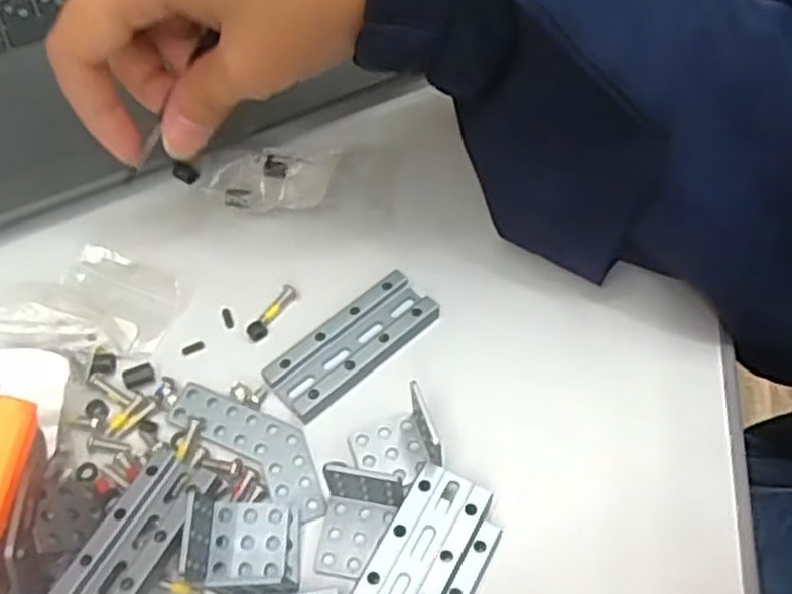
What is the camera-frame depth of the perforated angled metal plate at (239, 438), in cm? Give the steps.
Edge pixels: (180, 391), (325, 501)
Physical size across the view: about 6.1 cm
Apparent size = sqrt((325 - 180)^2 + (501 - 391)^2) = 182 px
Focal length: about 790 px
Depth = focal length * physical size / apparent size = 790 * 6.1 / 182 = 26.5 cm
